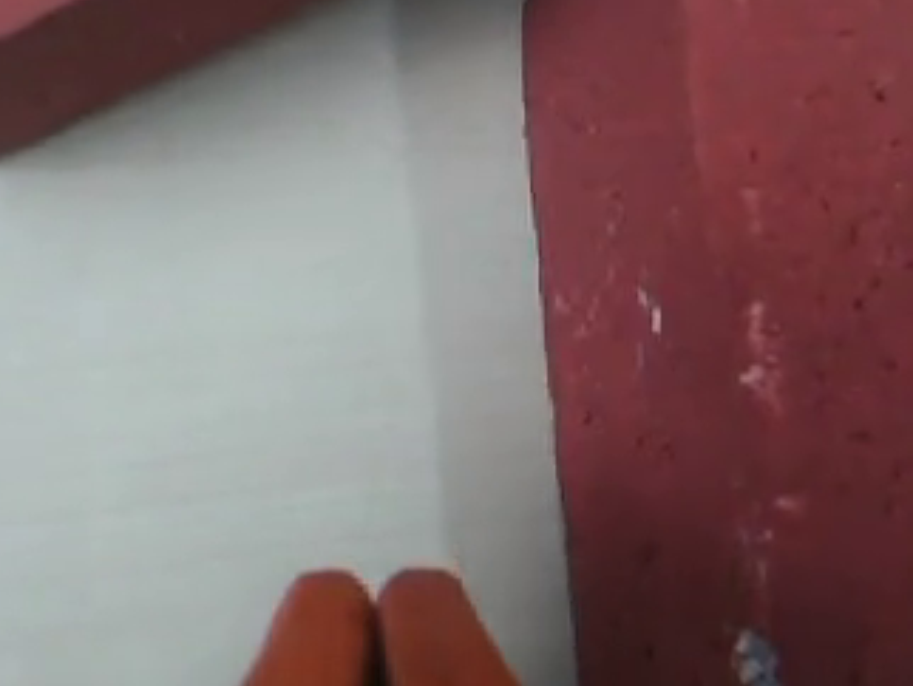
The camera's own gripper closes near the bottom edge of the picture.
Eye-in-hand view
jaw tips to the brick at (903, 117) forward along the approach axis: 5.4cm
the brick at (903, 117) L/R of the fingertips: right
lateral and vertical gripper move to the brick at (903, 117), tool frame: 5.9cm to the right / 3.7cm up
